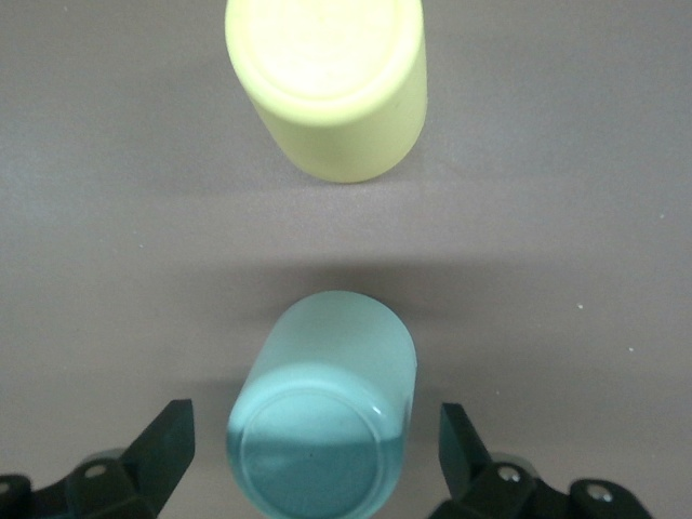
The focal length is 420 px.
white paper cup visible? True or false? False
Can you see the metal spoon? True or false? False
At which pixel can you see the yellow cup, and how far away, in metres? (331, 87), 0.117 m
